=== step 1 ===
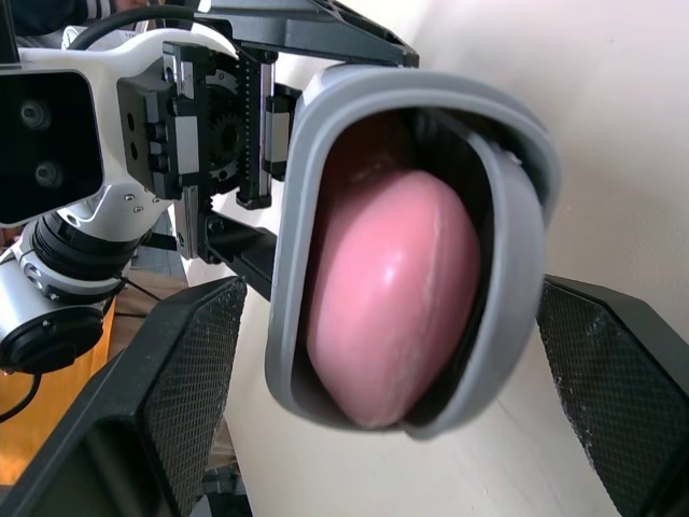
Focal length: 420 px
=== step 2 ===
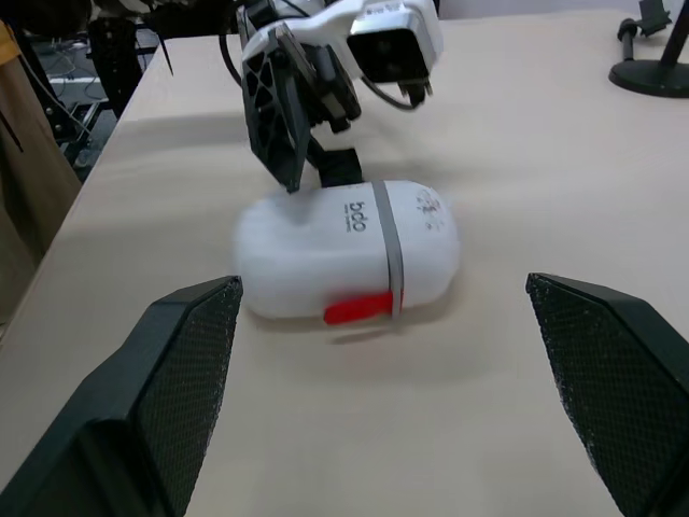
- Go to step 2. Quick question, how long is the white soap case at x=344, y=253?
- 11.0 cm
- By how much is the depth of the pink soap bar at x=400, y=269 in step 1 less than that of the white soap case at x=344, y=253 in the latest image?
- 13.6 cm
